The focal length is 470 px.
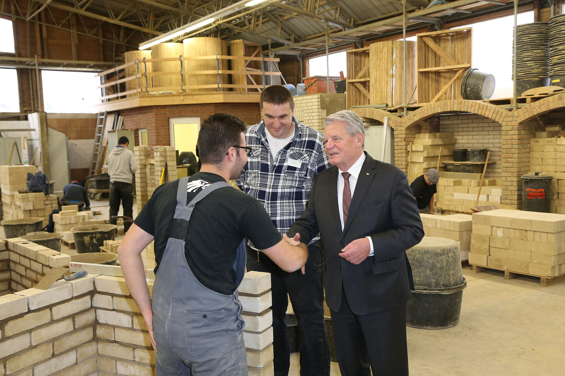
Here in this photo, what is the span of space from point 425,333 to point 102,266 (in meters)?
3.10

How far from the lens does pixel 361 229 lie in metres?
2.46

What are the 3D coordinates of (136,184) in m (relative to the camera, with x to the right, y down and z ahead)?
(-3.89, -0.10, 12.41)

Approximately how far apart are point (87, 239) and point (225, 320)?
6.45 metres

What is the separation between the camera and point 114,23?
18.7 m

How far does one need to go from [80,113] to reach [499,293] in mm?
19101

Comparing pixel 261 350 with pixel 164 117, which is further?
pixel 164 117

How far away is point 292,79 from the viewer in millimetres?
19627

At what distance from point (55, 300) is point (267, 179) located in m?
1.53

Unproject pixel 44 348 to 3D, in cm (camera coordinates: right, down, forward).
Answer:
(-147, 99, 286)

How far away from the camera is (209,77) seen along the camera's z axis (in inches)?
646

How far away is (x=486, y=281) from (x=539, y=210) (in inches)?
142

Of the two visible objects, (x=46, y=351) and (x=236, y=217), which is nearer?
(x=236, y=217)

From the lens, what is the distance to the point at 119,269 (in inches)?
123

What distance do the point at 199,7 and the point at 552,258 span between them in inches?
593

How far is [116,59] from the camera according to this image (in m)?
21.3

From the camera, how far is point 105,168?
57.8 ft

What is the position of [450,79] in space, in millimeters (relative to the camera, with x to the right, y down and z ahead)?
(4058, -2614, 11247)

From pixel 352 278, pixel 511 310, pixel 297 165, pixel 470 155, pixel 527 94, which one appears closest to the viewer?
pixel 352 278

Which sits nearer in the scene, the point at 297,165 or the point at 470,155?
the point at 297,165

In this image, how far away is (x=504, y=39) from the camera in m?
12.3

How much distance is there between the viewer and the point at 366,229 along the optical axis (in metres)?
2.45

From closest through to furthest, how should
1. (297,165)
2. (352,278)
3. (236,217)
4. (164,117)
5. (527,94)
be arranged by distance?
(236,217)
(352,278)
(297,165)
(527,94)
(164,117)
